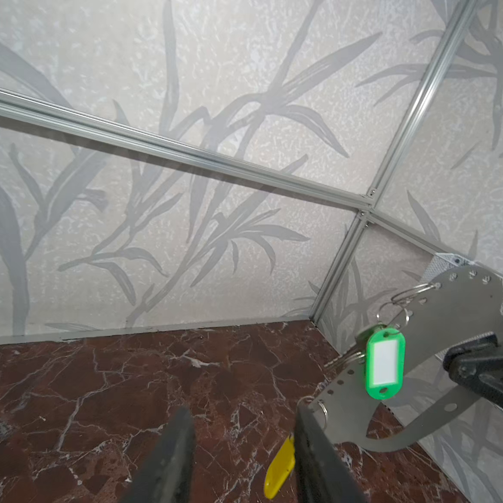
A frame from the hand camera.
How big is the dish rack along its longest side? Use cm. I can't see the dish rack here.
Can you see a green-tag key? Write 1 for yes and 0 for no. 1
